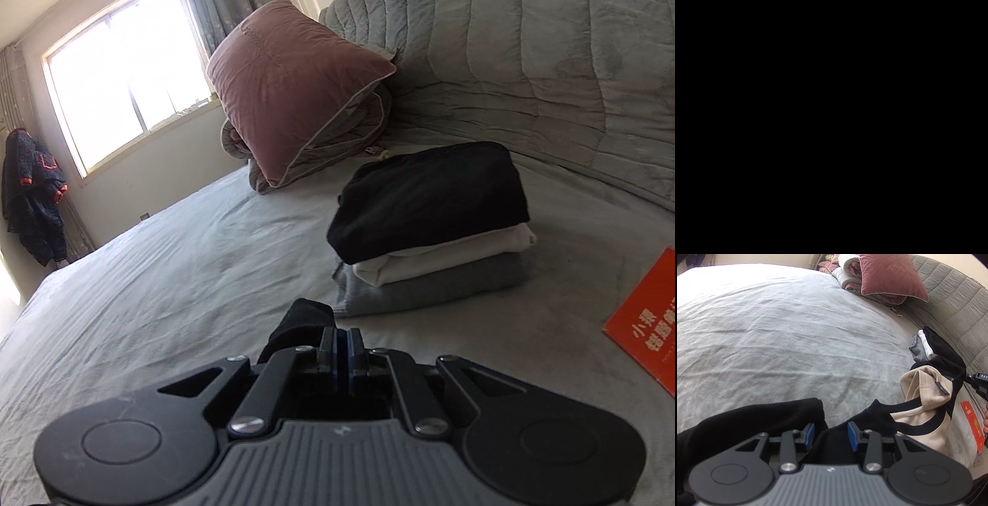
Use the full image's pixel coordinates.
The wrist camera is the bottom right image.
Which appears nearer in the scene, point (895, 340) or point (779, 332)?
point (779, 332)

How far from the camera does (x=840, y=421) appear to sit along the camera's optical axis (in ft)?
0.605

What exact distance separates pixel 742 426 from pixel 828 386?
0.134 metres

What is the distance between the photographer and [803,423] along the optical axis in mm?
148

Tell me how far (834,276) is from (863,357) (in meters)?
1.160

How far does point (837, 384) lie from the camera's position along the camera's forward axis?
0.730ft

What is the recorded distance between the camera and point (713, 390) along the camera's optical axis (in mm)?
139

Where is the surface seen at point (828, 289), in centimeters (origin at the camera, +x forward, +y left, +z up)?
(59.6, 1.1, 50.1)

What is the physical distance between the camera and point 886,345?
397mm

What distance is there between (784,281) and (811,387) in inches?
24.26

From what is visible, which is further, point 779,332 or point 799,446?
point 779,332

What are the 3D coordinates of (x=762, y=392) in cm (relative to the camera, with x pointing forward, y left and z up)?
(16.8, 8.6, -0.2)

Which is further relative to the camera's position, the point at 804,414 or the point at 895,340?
the point at 895,340

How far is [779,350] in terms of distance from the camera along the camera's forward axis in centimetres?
22.3

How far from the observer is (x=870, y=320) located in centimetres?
47.8

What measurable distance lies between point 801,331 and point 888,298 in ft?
2.874

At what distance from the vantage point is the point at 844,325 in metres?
0.371

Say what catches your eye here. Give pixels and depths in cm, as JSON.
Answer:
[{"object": "black-and-cream garment", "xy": [923, 393], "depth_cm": 20.1}, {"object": "grey bed sheet", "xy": [785, 331], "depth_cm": 26.3}]
